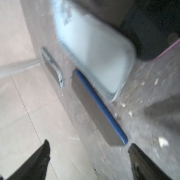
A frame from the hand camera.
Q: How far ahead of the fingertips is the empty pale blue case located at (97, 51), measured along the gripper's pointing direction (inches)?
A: 3
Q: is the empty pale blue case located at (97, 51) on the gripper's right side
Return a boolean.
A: True
